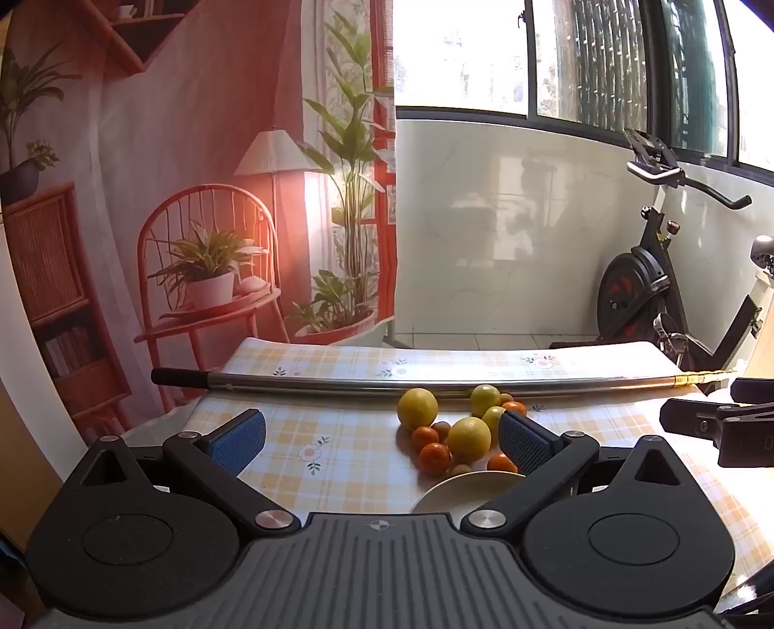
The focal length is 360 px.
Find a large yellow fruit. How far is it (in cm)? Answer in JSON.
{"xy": [417, 407], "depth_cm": 47.1}
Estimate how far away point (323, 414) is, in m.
0.522
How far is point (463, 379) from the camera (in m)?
0.601
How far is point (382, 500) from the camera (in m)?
0.386
